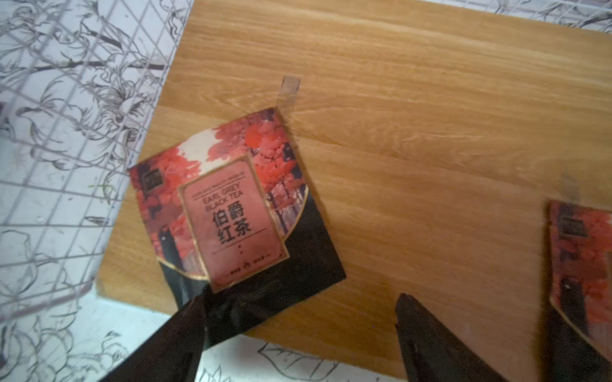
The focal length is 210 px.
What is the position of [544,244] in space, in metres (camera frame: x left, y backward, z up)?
(-0.117, -0.103, -0.026)

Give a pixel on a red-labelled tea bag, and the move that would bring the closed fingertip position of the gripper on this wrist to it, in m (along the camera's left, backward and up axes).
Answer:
(232, 218), offset (0.033, -0.006, 0.037)

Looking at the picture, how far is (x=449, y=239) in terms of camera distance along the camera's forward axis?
0.102 m

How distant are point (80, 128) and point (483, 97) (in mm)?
235

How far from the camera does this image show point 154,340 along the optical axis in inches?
2.74

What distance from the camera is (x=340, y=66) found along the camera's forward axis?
123 millimetres

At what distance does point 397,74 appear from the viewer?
0.397ft

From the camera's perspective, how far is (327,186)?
0.354 ft

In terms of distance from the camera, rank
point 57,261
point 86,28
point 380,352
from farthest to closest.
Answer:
point 86,28 → point 57,261 → point 380,352

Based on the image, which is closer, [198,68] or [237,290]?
[237,290]

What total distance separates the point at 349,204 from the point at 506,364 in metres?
0.093

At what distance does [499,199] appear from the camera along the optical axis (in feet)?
0.348

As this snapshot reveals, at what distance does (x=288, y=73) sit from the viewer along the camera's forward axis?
12.2cm

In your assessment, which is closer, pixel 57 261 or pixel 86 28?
pixel 57 261

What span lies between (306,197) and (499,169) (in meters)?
0.099

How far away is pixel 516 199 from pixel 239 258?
0.137 meters

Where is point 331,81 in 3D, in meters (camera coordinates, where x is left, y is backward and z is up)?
(-0.018, -0.121, 0.055)

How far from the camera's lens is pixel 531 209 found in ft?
0.346
